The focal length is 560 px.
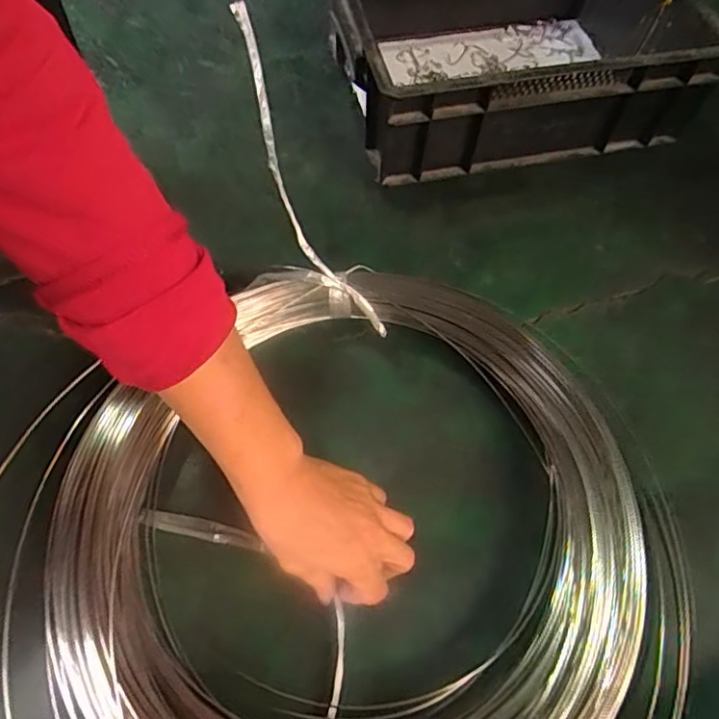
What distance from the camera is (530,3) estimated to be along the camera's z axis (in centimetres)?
64.3

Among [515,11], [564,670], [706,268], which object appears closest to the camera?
[564,670]

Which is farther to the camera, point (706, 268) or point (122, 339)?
point (706, 268)

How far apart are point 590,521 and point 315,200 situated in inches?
15.14

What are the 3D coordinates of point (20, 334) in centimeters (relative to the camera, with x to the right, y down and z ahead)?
(-29.3, -2.2, 48.6)

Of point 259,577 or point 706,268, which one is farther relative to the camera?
point 706,268

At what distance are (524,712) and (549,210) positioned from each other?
432mm

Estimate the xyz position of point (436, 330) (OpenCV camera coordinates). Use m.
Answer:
(0.062, -0.023, 0.452)

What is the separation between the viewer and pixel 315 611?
40.2cm

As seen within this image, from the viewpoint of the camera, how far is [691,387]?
0.488m

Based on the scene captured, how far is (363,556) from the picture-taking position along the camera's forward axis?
1.167 feet

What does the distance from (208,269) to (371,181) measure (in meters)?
0.314

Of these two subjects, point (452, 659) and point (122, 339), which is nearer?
point (122, 339)

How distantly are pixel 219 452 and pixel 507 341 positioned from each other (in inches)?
9.07

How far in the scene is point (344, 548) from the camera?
0.352 meters

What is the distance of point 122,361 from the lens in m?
0.287

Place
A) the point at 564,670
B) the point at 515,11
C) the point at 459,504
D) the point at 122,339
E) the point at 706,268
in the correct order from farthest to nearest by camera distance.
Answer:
the point at 515,11
the point at 706,268
the point at 459,504
the point at 564,670
the point at 122,339

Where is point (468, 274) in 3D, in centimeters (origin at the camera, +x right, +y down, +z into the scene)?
(10.2, -8.0, 52.3)

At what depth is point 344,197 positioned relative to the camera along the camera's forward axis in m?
0.559

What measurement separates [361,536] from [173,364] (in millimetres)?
163

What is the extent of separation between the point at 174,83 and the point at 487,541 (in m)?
0.574

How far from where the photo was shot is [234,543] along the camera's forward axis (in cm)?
41.9

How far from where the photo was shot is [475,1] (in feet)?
2.108
